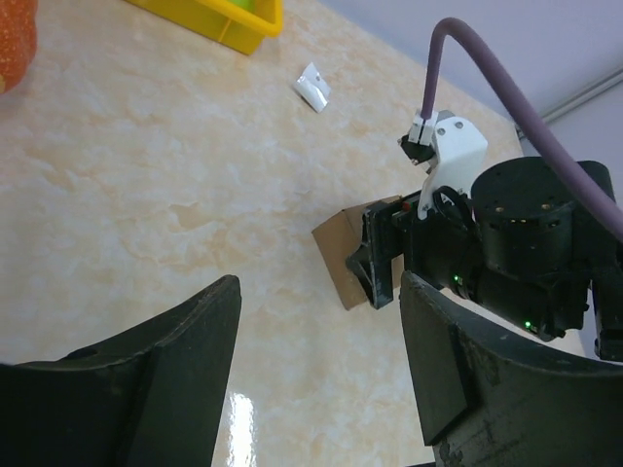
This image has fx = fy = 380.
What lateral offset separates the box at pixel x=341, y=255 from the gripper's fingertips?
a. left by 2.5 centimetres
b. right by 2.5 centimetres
b. right by 2.5 centimetres
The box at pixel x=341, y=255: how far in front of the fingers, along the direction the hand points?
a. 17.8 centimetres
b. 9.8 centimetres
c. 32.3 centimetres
a. 17.8 centimetres
